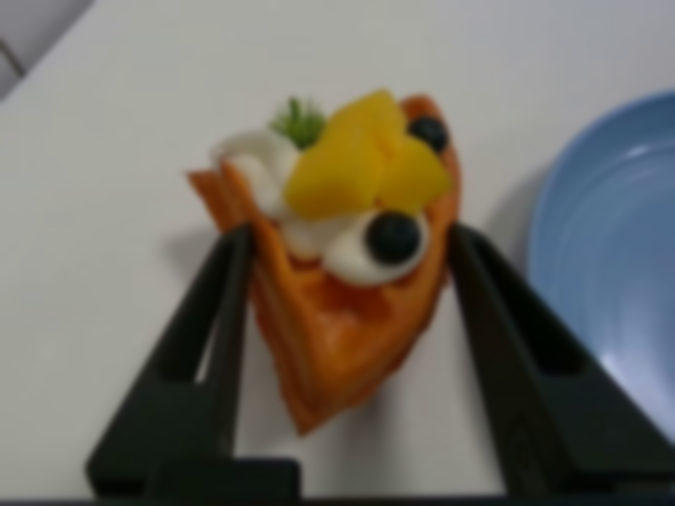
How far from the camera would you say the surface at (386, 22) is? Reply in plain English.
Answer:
The z-distance from the camera to the surface at (386, 22) is 244 millimeters.
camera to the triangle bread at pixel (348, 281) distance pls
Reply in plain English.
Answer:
The triangle bread at pixel (348, 281) sits 116 millimeters from the camera.
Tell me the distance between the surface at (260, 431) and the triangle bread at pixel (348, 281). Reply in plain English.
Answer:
The 3D distance between the surface at (260, 431) and the triangle bread at pixel (348, 281) comes to 64 millimeters.
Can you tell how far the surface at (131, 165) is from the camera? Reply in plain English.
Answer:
The estimated depth of the surface at (131, 165) from the camera is 196 millimeters.
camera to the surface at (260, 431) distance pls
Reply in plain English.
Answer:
The surface at (260, 431) appears at a camera distance of 144 millimeters.
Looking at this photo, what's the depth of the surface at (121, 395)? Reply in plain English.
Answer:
The surface at (121, 395) has a depth from the camera of 149 millimeters.
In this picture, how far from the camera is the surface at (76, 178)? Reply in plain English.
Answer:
The distance between the lens and the surface at (76, 178) is 194 millimeters.
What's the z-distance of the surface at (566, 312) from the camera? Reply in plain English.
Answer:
The camera sees the surface at (566, 312) at a depth of 159 millimeters.
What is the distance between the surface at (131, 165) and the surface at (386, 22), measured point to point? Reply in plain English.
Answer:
The segment joining the surface at (131, 165) and the surface at (386, 22) has a length of 152 millimeters.
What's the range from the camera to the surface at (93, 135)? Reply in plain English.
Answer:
The surface at (93, 135) appears at a camera distance of 205 millimeters.
